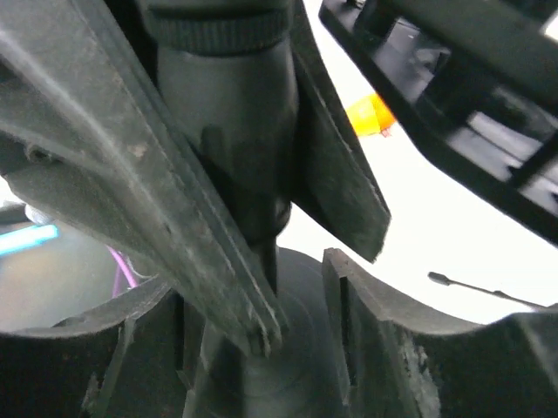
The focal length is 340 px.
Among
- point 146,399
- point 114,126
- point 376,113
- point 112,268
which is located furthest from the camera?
point 112,268

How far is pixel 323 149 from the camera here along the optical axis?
77 millimetres

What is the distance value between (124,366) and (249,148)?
0.161 ft

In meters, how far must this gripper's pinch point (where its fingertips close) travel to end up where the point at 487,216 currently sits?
0.30

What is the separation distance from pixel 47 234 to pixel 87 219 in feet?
2.12

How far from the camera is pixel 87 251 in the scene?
558 mm

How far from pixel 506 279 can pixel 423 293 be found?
2.98 inches

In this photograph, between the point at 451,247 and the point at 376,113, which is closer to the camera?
the point at 451,247

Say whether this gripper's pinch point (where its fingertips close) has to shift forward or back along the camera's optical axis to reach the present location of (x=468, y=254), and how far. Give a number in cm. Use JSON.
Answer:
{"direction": "forward", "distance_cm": 19.3}

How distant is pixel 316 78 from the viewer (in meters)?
0.07

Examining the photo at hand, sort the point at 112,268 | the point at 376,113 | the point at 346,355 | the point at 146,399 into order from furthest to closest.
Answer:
the point at 112,268
the point at 376,113
the point at 346,355
the point at 146,399

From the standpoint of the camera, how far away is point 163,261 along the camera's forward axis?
0.212 feet

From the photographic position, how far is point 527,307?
30.6 cm

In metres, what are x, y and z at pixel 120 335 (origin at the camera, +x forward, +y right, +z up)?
(0.065, -0.031, -0.024)

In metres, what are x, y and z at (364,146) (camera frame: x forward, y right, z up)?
(0.435, 0.106, 0.082)

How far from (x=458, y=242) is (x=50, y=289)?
0.61 metres

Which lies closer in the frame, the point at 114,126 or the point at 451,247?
the point at 114,126

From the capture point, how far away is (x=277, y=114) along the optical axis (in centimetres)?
6.3

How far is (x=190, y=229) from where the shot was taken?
58 millimetres

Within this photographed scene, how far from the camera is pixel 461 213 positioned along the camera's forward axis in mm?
359

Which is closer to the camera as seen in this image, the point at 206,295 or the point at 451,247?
the point at 206,295

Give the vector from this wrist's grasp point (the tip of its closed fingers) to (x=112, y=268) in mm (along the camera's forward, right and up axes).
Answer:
(372, -252, -69)

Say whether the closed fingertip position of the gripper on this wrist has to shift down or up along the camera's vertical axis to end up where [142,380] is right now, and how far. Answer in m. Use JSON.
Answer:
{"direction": "down", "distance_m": 0.018}

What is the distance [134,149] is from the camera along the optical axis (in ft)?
0.18

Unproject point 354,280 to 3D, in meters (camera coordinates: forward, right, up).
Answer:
(0.101, 0.022, -0.021)

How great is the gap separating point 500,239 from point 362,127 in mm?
194
